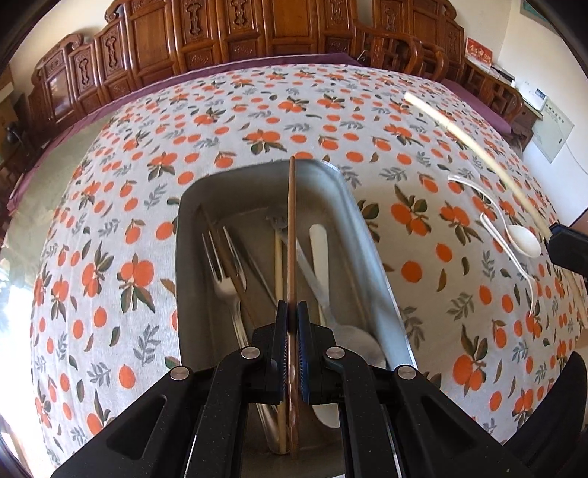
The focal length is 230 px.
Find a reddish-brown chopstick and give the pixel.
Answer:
(292,229)

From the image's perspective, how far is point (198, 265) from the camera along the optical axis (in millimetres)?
161

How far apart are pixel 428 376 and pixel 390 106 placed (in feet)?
1.39

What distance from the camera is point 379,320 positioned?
137 millimetres

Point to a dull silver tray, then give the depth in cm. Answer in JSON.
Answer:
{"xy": [356, 246], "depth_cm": 16.1}

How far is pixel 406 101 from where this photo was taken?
1.235ft

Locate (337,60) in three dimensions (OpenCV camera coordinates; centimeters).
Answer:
(20.6, -84.6, 82.2)

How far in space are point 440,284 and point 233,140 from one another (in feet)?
0.96

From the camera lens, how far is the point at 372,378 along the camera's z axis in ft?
0.20

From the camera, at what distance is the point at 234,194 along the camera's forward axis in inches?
7.24

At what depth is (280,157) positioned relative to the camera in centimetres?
25.6

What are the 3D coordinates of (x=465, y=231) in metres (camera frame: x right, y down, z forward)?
(0.195, -0.012, 0.208)

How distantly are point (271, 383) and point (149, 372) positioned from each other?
143 millimetres

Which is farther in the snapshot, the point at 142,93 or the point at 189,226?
the point at 142,93

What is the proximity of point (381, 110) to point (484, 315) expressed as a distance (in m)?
0.35

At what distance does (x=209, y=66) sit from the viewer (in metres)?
0.83

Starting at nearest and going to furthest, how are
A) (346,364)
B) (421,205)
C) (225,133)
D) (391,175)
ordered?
(346,364) → (421,205) → (391,175) → (225,133)

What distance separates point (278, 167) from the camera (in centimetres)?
17.5

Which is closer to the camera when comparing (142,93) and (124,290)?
(124,290)
